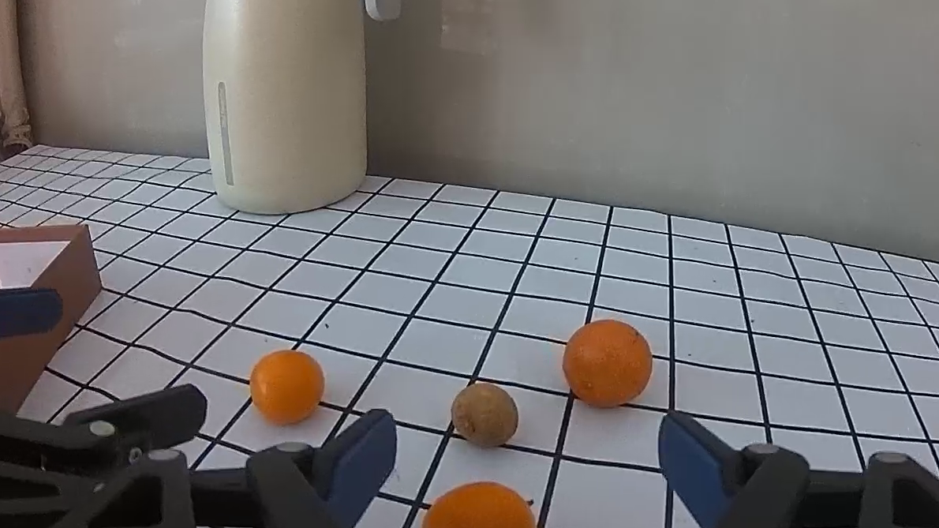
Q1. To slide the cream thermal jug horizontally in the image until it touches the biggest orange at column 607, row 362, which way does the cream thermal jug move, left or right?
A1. right

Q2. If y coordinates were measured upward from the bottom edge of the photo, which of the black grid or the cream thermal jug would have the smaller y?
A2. the black grid

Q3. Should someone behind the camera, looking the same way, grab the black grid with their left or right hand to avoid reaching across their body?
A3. right

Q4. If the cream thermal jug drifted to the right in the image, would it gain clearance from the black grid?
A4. no

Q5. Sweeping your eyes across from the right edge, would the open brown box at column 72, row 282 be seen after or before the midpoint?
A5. after

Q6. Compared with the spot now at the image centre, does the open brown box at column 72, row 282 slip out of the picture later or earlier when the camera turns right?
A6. earlier

